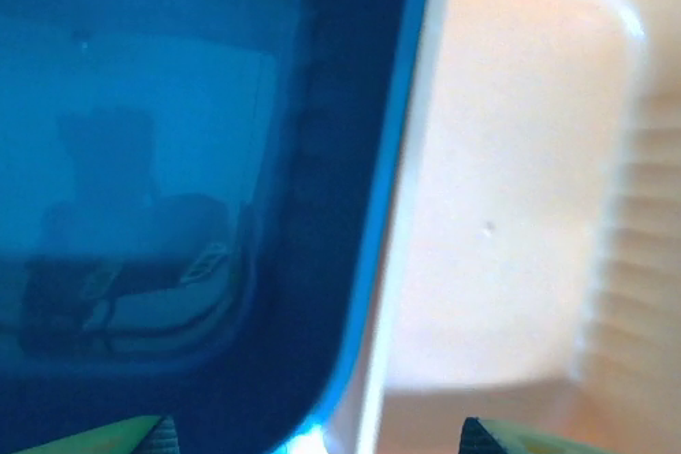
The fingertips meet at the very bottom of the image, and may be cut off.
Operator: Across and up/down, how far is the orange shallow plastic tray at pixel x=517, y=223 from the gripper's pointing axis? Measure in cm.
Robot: 8.8 cm right, 2.4 cm down
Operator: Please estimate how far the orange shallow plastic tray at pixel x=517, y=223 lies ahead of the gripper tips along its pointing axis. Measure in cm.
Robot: ~15.0 cm
